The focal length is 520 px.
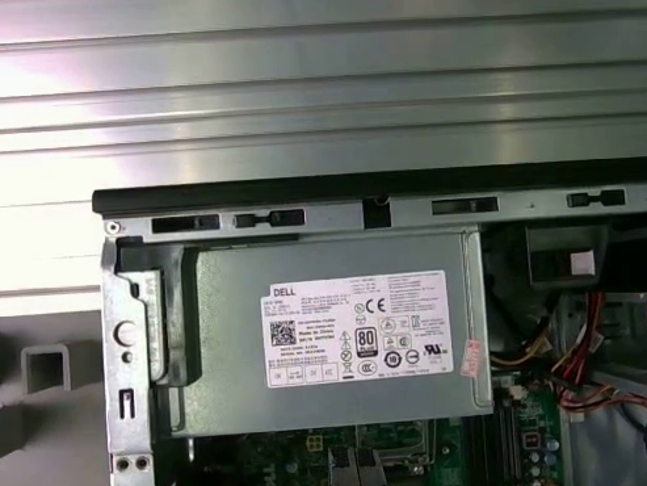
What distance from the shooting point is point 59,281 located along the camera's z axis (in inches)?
14.62

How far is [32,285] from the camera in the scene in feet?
1.217

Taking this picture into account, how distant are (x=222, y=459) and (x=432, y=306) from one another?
0.170 m

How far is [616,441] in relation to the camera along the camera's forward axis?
36.4 centimetres

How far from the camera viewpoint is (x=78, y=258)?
0.373 m

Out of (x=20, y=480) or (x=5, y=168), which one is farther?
(x=5, y=168)

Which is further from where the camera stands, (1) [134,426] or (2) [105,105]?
(2) [105,105]

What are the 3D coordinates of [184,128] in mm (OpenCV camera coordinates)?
(-102, -84, 384)

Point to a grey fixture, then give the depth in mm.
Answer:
(42, 365), 334 mm

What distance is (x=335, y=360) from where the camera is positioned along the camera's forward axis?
21.3 centimetres

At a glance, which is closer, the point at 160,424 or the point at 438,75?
the point at 160,424

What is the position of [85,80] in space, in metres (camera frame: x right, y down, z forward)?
(-0.175, -0.119, 0.386)

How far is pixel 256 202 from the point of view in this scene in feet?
0.682

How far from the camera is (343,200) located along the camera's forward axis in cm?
20.8

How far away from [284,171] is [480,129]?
0.489 ft

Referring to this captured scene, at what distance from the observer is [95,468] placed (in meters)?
0.355

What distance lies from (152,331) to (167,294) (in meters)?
0.015

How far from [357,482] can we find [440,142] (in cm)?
29.8
